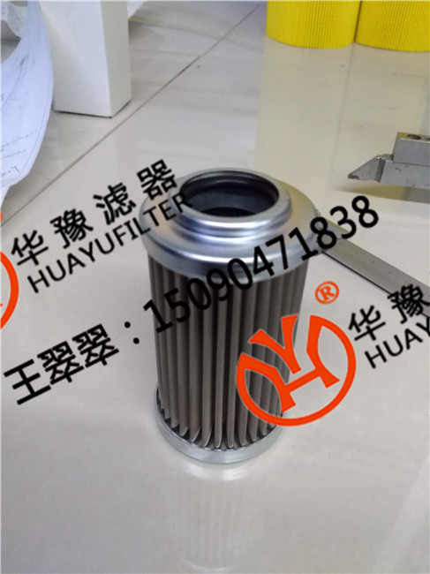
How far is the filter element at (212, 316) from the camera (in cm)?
13.9
